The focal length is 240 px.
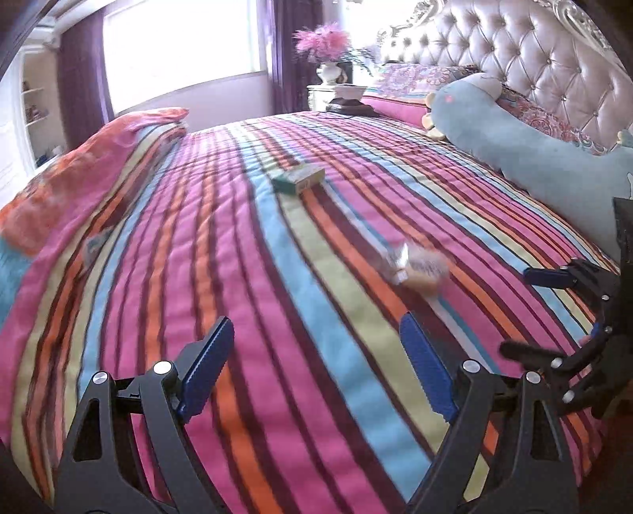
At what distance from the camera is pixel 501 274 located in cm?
24.4

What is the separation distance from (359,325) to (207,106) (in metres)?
2.54

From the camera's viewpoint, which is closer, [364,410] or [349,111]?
[364,410]

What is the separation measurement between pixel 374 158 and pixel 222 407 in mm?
564

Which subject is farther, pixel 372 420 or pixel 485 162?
pixel 485 162

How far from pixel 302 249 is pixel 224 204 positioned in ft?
0.60

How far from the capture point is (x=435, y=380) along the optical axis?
0.07 m

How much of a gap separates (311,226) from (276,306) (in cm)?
13.4

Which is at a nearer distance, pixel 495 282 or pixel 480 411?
pixel 480 411

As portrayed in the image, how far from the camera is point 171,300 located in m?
0.24

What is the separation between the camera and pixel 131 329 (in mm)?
201

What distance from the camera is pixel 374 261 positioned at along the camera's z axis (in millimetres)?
274

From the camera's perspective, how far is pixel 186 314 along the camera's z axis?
0.730 feet

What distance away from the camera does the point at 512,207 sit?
0.38 metres

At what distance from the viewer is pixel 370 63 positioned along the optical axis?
1.31 metres

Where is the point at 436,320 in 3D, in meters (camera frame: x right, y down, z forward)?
(0.116, 0.060, 0.210)

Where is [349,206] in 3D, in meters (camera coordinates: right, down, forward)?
(0.052, -0.080, 0.366)
